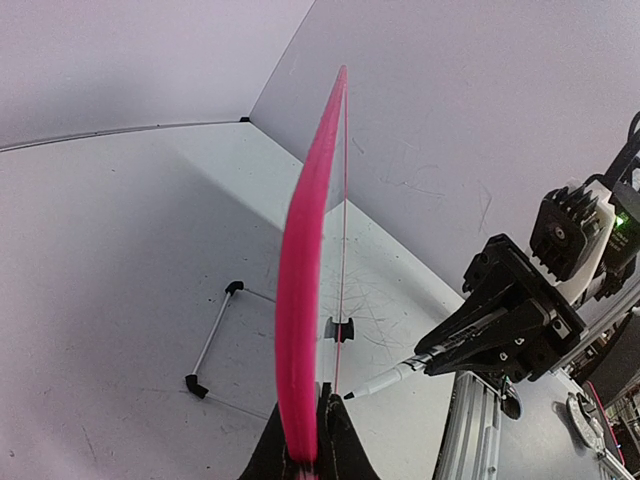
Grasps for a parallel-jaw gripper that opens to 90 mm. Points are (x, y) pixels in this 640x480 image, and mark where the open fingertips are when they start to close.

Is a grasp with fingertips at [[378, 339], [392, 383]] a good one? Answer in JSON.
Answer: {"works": false, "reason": "finger_hits_object"}

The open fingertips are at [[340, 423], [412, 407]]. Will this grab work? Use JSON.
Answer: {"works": false, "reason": "slips"}

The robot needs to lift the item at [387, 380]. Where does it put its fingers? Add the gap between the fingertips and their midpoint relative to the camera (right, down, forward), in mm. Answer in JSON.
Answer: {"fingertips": [[360, 371], [380, 412]], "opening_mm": 31, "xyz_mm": [37, 98, 196]}

